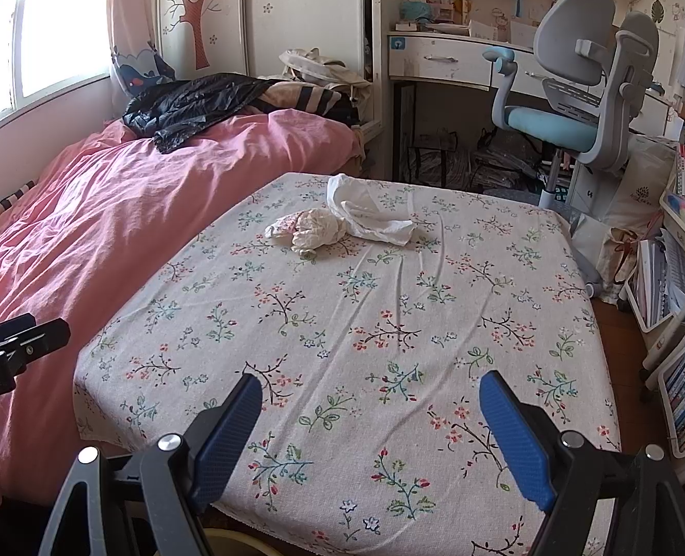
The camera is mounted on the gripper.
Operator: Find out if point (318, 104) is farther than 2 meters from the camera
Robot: No.
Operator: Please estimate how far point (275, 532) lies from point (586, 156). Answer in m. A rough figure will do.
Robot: Approximately 0.92 meters.
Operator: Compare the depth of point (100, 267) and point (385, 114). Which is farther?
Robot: Point (385, 114).
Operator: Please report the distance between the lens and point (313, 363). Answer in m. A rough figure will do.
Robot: Approximately 0.25 meters.
